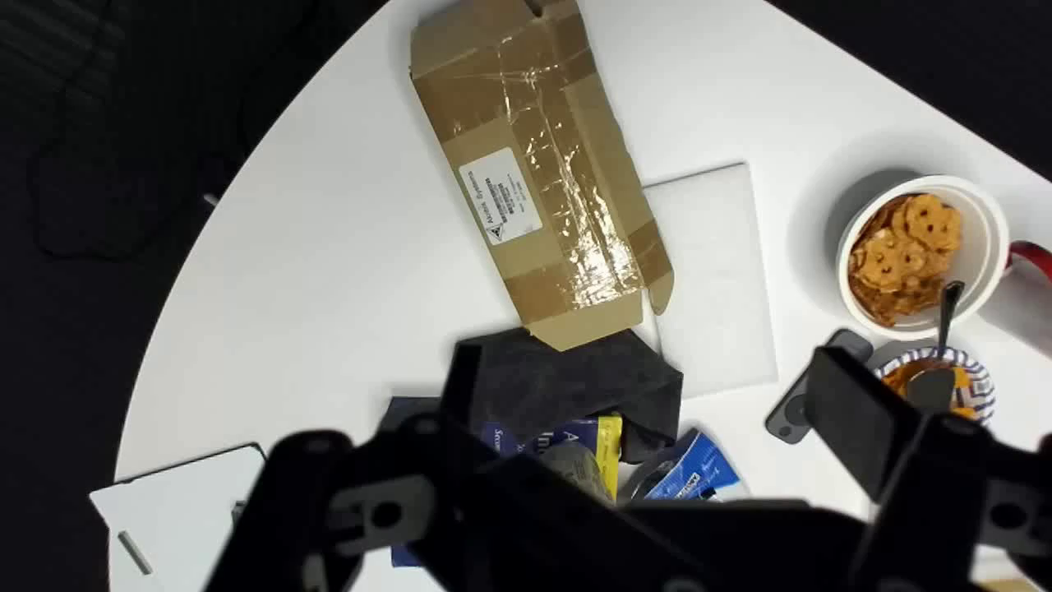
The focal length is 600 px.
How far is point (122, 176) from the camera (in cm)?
130.1
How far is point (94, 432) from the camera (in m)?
1.491
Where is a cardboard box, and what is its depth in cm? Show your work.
Pixel: (505, 79)
Opposite edges: (463, 193), (621, 136)
Size in the image = √((621 − 463)² + (193 − 136)²) = 168 px
Physical size ≈ 14.6 cm
Depth = focal length × physical size ÷ size in the image = 600 × 14.6 ÷ 168 = 52.1 cm
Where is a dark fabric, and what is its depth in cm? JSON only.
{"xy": [546, 387], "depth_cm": 58.1}
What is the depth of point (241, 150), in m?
1.287
